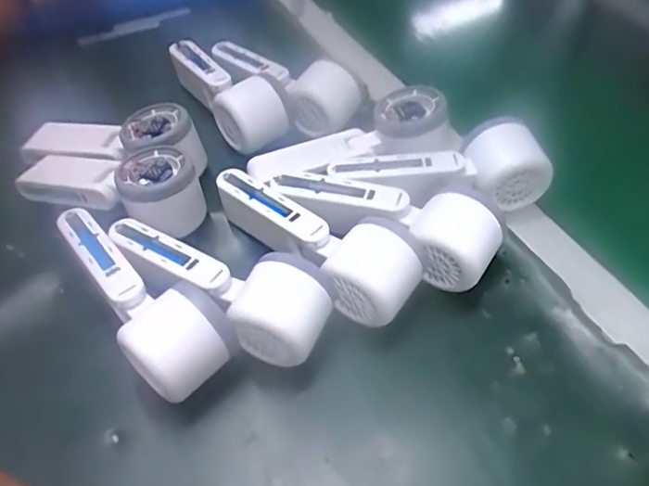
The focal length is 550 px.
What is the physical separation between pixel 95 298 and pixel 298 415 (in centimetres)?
16.7

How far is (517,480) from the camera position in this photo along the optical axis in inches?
12.60

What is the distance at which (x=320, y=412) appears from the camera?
34.2 cm

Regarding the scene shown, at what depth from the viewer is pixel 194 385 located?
0.34 meters

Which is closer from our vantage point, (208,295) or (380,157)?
(208,295)

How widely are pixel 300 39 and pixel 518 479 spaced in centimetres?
62.1

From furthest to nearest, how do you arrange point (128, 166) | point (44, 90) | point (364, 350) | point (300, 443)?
1. point (44, 90)
2. point (128, 166)
3. point (364, 350)
4. point (300, 443)

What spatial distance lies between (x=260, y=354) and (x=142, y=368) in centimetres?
7.3

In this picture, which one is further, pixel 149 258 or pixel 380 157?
pixel 380 157

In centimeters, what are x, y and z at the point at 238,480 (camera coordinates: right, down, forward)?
(-5.0, 13.8, 32.1)

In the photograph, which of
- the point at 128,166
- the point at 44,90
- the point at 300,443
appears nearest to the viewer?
the point at 300,443

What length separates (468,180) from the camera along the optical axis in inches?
16.43

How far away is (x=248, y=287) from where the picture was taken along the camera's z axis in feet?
1.17

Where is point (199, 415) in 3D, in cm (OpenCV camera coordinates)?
(-7.8, 10.8, 34.6)

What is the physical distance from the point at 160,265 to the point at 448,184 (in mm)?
211

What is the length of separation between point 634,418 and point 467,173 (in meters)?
0.20

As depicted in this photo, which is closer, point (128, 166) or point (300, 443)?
point (300, 443)

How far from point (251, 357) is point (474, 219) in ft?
0.58

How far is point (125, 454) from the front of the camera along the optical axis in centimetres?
33.0

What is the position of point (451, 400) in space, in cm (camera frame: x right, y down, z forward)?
(8.1, 9.9, 35.0)

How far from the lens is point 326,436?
1.093 feet

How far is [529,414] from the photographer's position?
0.34m

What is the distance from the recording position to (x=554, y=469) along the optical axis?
0.32m
